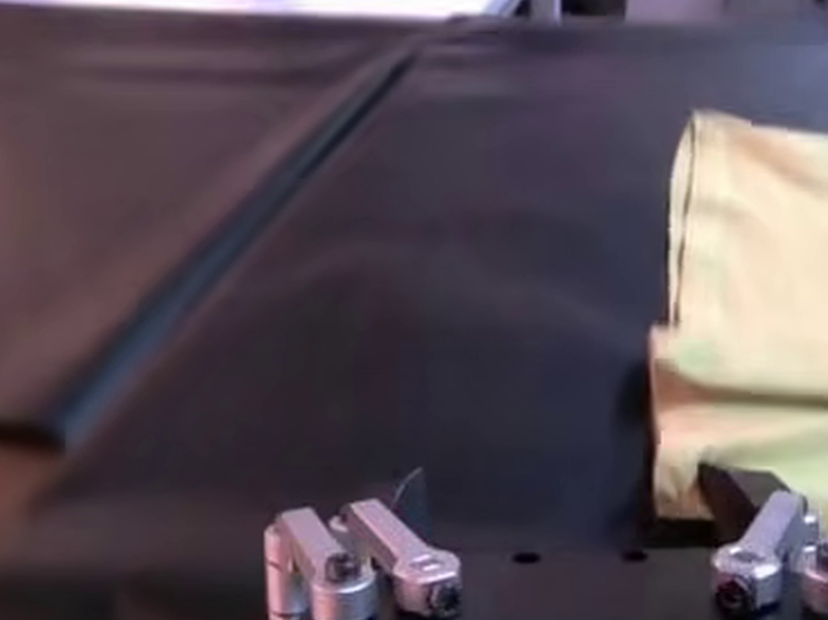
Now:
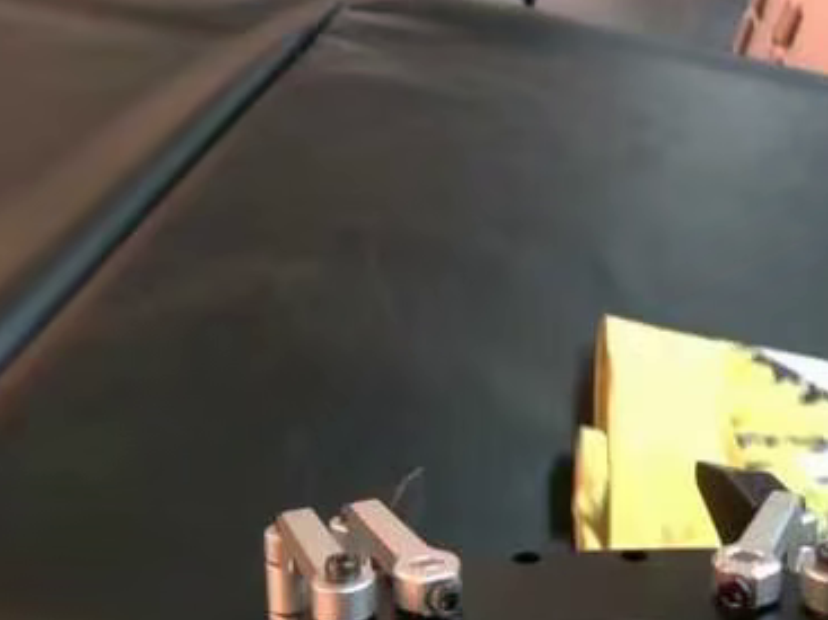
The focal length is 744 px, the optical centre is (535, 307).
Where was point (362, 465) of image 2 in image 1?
[454, 401]
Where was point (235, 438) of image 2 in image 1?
[347, 383]
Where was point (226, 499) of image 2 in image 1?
[342, 429]
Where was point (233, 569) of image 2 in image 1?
[349, 480]
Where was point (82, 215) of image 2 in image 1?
[218, 230]
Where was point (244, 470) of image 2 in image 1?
[356, 406]
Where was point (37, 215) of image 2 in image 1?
[184, 234]
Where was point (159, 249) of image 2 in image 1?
[280, 248]
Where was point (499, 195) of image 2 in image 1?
[574, 175]
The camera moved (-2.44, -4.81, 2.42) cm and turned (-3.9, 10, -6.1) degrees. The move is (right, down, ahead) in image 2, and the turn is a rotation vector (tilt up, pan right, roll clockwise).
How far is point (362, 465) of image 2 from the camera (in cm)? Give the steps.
Same point in image 1: (454, 401)
Lens distortion: small
Without the rotation = (454, 401) rotated by (3.9, -10, 6.1) degrees = (313, 336)
Shift in y = 336 - 465 = -129 px
Pixels from centre = 336 - 307 = 29 px
Depth = (focal length · move down - pixels from centre · move ahead) / shift = (744 · (-4.81) - 29 · 2.42) / (-129) = (-3578.64 - 70.18) / (-129) = -3648.82 / (-129) = 28.3 cm
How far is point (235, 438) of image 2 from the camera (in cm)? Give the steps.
Same point in image 1: (347, 383)
Lens distortion: small
Without the rotation = (347, 383) rotated by (3.9, -10, 6.1) degrees = (197, 306)
Shift in y = 306 - 438 = -132 px
Pixels from centre = 306 - 307 = -1 px
Depth = (focal length · move down - pixels from centre · move ahead) / shift = (744 · (-4.81) - (-1) · 2.42) / (-132) = (-3578.64 - (-2.42)) / (-132) = -3576.22 / (-132) = 27.1 cm
